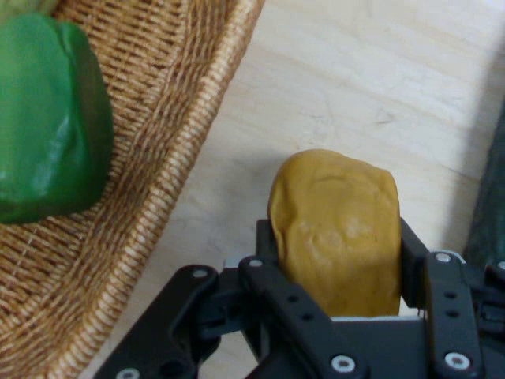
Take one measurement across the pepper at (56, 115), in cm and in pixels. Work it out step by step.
Actual size ≈ 8.0 cm
Edges: (56, 20), (56, 215)
Size in the image = 215 − 20 = 195 px
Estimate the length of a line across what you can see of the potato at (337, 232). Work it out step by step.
Actual size ≈ 4.3 cm
Edges: (273, 232), (400, 232)
Size in the image = 400 − 273 = 127 px
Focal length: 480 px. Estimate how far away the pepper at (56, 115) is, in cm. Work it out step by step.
Depth = focal length × actual size / size in the image = 480 × 8.0 / 195 = 19.7 cm
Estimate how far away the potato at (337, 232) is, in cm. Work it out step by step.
Depth = focal length × actual size / size in the image = 480 × 4.3 / 127 = 16.3 cm
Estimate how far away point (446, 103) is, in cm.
25.8
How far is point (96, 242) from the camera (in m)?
0.230
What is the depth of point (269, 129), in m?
0.254
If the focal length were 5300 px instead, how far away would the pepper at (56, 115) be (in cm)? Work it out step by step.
Depth = focal length × actual size / size in the image = 5300 × 8.0 / 195 = 217.4 cm
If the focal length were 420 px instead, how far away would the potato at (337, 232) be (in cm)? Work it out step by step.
Depth = focal length × actual size / size in the image = 420 × 4.3 / 127 = 14.2 cm
